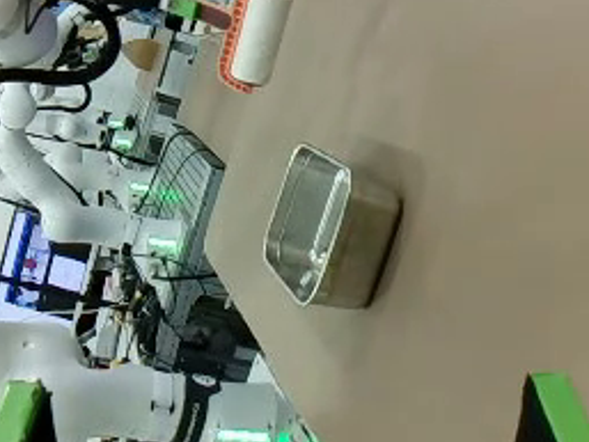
Please compare the spot at pixel (182,324) and the spot at pixel (354,152) and say which is nearer to the camera.
The spot at pixel (354,152).
How far does the camera sit from the spot at pixel (225,349)?
Around 2459 millimetres.
Determine the distance from the spot at pixel (436,230) to the spot at pixel (354,152).
Around 224 millimetres.
Is it more than 350 millimetres from the camera to the spot at pixel (587,207)? Answer yes or no.
Yes.
Do you think the spot at pixel (397,200) or the spot at pixel (503,422) is closer to the camera?
The spot at pixel (503,422).
